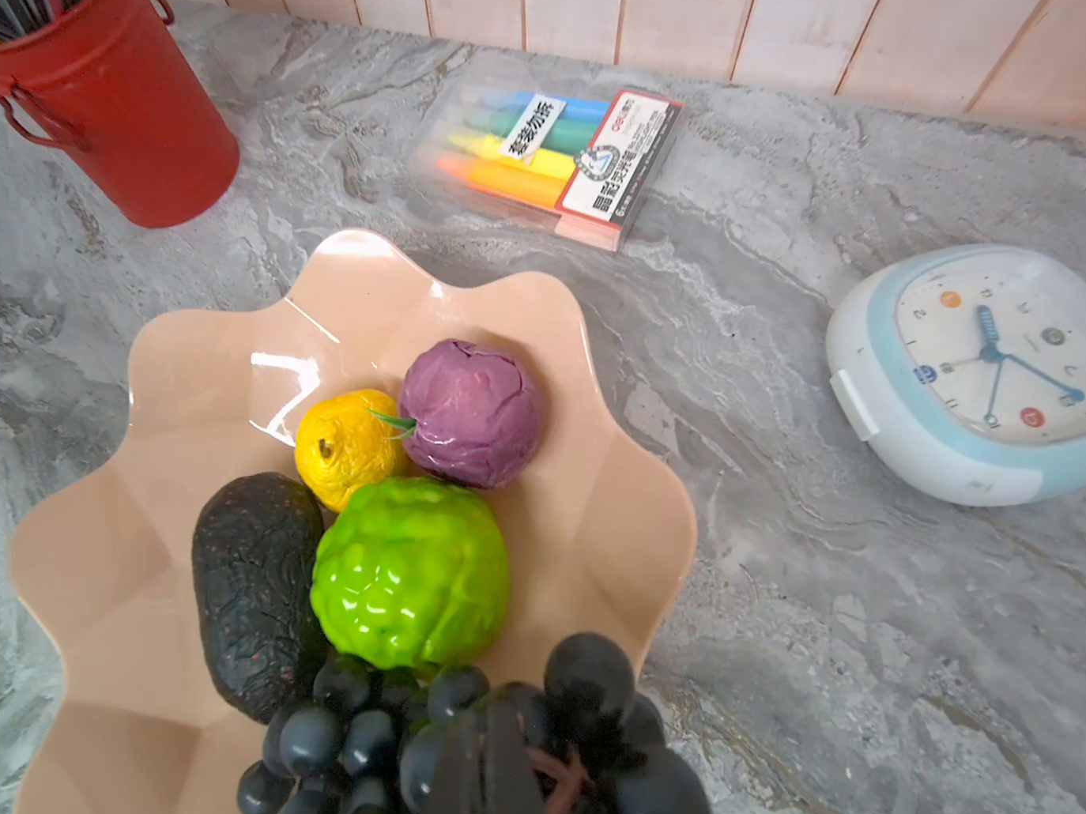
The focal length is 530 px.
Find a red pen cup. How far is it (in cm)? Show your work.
Location: (96, 73)
Edges: (44, 146), (192, 72)
Apparent size = sqrt((192 - 44)^2 + (146 - 72)^2) = 165 px
Real size: about 9.1 cm
Distance = focal length * real size / apparent size = 530 * 9.1 / 165 = 29.2 cm
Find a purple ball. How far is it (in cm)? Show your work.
Location: (470, 396)
Edges: (400, 394), (541, 435)
Apparent size = sqrt((541 - 400)^2 + (435 - 394)^2) = 147 px
Real size: about 5.7 cm
Distance = focal length * real size / apparent size = 530 * 5.7 / 147 = 20.6 cm
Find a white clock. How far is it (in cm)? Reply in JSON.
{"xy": [992, 376], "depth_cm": 20.6}
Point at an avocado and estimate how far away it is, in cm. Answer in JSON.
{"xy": [259, 528], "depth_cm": 20.3}
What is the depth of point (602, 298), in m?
0.29
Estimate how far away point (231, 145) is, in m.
0.36
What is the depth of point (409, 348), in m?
0.26
